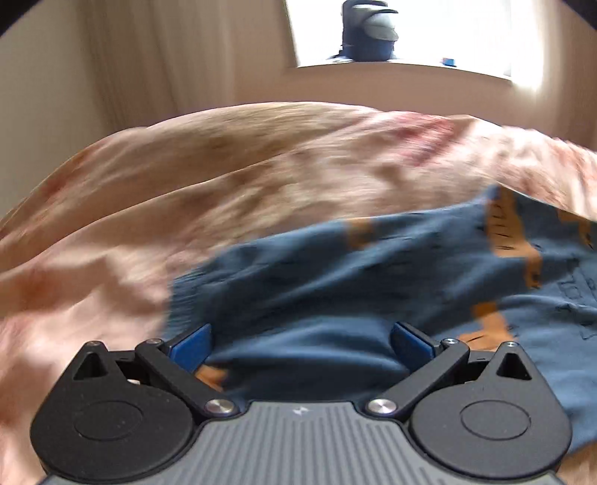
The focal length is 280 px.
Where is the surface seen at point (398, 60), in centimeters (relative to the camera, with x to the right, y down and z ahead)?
(54.9, -111.9, 121.0)

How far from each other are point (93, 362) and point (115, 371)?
0.018 metres

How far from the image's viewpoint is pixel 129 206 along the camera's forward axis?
0.263 meters

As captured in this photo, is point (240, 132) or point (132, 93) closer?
point (240, 132)

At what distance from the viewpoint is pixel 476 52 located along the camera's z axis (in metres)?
1.337

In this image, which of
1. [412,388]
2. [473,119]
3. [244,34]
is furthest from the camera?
[244,34]

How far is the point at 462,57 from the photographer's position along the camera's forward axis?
4.592 ft

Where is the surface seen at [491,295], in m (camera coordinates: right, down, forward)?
(0.129, 0.025, 0.155)

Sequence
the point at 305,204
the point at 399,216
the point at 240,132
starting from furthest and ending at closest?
the point at 240,132, the point at 305,204, the point at 399,216

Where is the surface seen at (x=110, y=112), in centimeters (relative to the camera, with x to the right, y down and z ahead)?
(-133.4, -101.9, 139.5)

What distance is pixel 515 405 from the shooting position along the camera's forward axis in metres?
0.048

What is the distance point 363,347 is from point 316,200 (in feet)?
0.428

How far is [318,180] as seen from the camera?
0.238 meters

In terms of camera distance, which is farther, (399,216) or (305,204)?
(305,204)

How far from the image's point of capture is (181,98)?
1391 mm

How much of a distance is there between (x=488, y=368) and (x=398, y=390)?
34 mm

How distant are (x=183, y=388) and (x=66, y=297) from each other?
24.3cm

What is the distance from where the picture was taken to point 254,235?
0.222m

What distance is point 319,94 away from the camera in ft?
4.458

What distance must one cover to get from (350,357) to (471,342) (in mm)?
83

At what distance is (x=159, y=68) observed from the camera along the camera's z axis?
1220 mm

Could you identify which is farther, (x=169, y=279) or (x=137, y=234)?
(x=137, y=234)

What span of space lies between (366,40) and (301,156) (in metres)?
1.466
